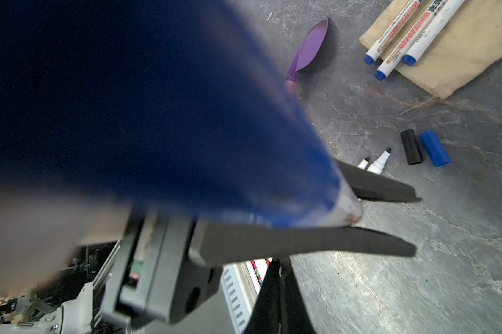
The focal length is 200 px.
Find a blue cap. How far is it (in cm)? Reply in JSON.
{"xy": [436, 152], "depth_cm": 19.4}
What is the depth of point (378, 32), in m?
0.254
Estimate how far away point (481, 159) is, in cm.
18.3
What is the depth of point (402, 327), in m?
0.197
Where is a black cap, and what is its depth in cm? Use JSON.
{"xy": [415, 158], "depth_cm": 20.4}
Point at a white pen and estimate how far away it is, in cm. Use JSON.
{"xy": [454, 5], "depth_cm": 19.8}
